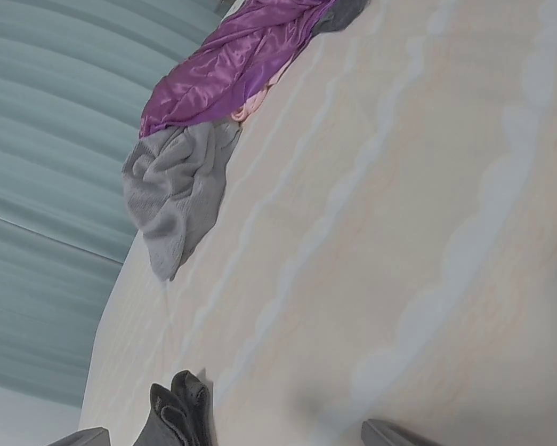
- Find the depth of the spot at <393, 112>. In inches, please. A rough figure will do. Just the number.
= 6
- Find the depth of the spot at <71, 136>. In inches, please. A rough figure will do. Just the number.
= 48
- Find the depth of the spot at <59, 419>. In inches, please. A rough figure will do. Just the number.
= 58
